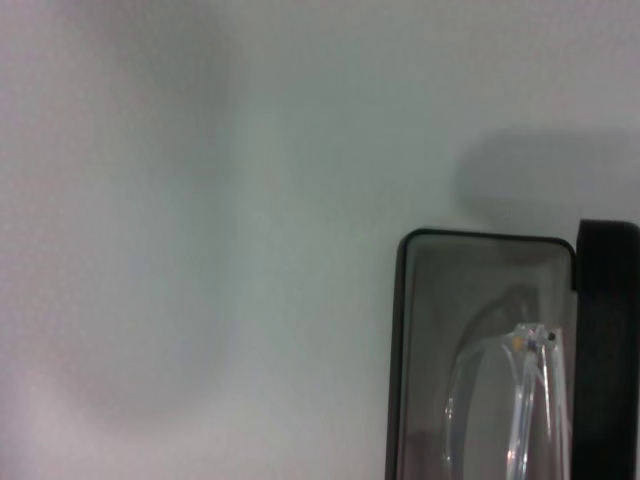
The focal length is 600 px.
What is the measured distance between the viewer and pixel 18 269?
22.9 centimetres

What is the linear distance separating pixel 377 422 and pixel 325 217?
0.270ft

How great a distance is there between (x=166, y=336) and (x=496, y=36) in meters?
0.18

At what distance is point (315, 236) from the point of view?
0.24m

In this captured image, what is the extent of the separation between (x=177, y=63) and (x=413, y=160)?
0.10 m

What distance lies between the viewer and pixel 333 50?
0.789 ft

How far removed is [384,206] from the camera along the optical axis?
0.783 feet

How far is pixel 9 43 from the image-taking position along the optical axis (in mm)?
232

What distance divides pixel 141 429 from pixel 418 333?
11.1 cm

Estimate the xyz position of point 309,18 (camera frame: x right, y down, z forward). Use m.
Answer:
(-0.007, -0.088, 0.241)

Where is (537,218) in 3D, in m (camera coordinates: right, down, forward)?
(0.084, -0.009, 0.242)

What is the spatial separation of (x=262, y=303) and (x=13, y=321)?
0.303 ft

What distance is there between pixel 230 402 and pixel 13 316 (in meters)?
0.09

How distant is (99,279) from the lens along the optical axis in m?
0.23

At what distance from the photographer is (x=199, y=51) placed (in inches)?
9.31

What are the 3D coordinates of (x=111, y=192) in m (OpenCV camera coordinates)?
(-0.082, -0.019, 0.231)

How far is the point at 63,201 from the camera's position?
0.23 metres

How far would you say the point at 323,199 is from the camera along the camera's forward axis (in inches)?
9.34
